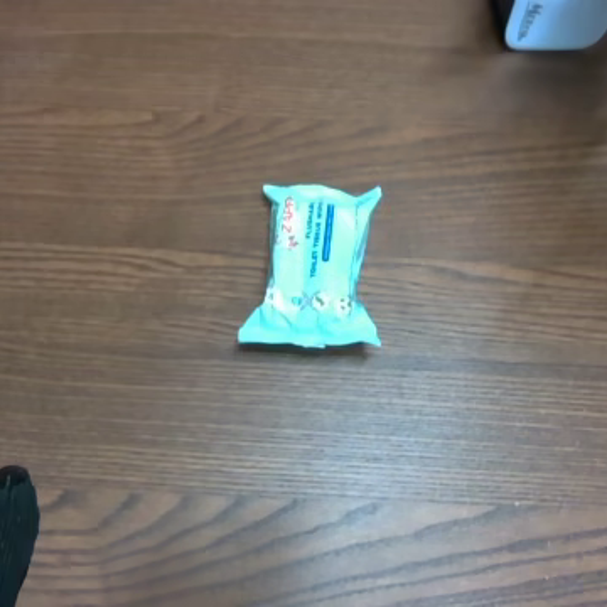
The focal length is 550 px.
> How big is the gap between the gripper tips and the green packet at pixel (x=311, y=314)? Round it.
25 cm.
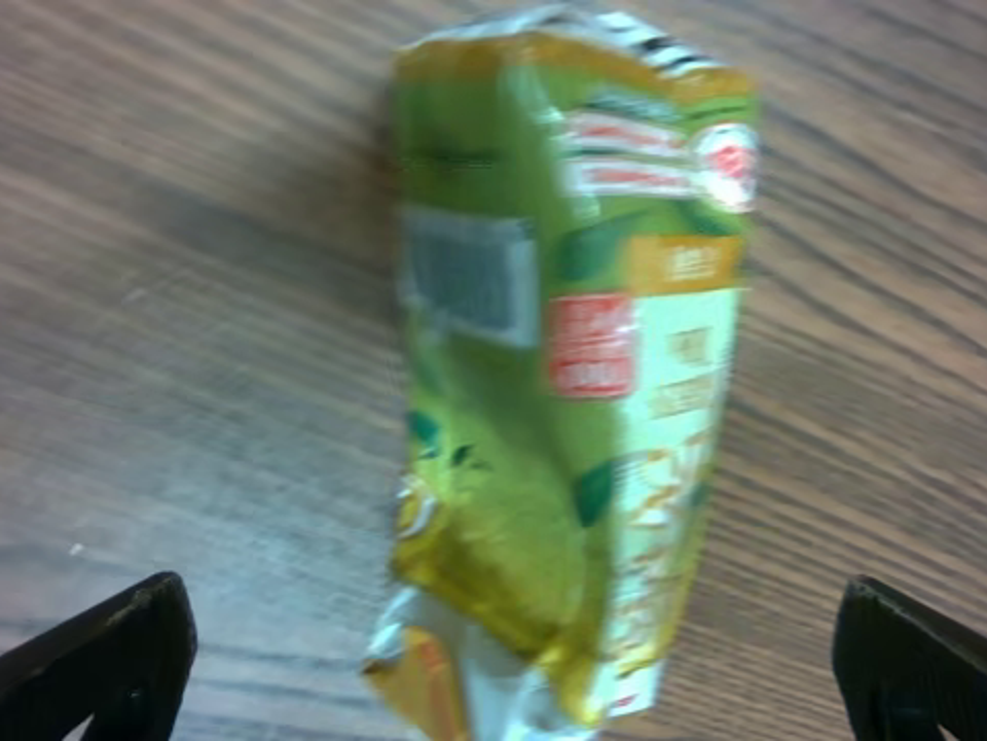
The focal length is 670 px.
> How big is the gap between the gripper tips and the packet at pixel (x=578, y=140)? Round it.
7 cm.
